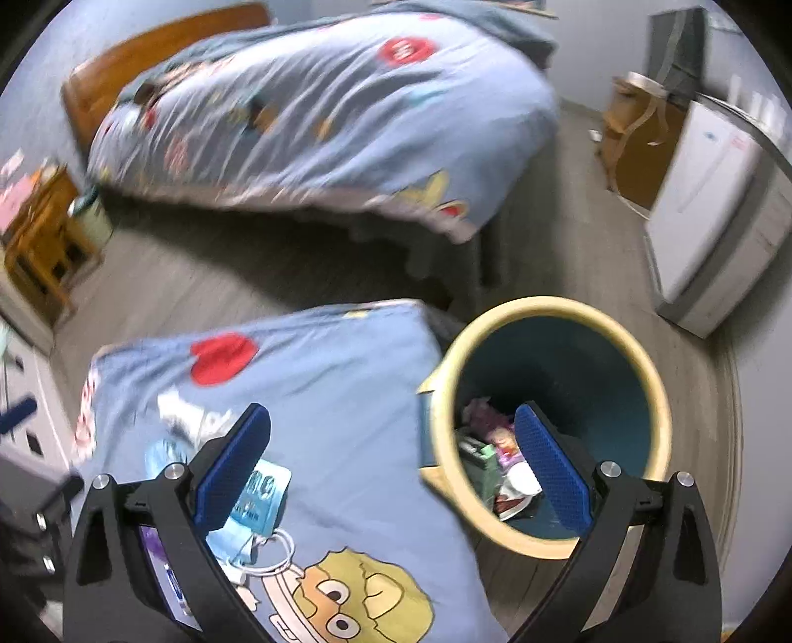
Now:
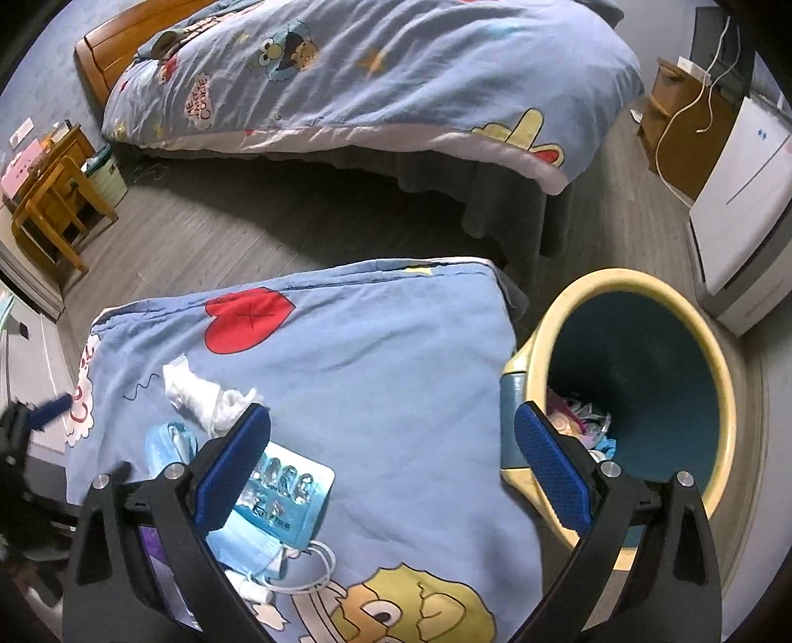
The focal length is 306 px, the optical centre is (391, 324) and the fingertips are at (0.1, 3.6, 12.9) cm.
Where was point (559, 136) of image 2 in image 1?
[463, 191]
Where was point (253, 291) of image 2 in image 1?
[228, 334]
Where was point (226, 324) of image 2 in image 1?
[208, 362]
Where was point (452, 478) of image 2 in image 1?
[382, 476]
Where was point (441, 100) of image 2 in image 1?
[371, 167]
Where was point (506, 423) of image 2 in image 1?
[421, 432]
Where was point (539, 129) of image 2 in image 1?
[447, 187]
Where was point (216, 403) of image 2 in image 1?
[201, 423]
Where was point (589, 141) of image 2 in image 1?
[491, 192]
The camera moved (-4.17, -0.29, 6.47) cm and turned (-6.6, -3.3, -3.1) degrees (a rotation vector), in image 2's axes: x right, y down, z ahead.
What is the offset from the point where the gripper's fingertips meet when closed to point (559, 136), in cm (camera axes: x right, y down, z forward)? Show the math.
Match in image 1: (463, 191)
Lens distortion: too large to triangulate
Estimated depth ≈ 17.7 cm
Right of the camera ≈ 13.0 cm
Down from the camera ≈ -14.6 cm
Offset = (right, down, depth) - fingertips = (13.0, -14.6, 17.7) - (0.1, 3.6, 12.9) = (12.9, -18.2, 4.8) cm
Would the fingertips close on that exact spot? no
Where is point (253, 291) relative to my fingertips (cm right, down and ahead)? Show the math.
Match in image 1: (228, 334)
Lens distortion: too large to triangulate
Estimated depth ≈ 25.8 cm
Right of the camera ≈ -12.6 cm
Down from the camera ≈ -3.0 cm
Offset = (right, down, depth) - fingertips = (-12.6, -3.0, 25.8) - (0.1, 3.6, 12.9) = (-12.7, -6.6, 12.9) cm
Would the fingertips close on that exact spot? no
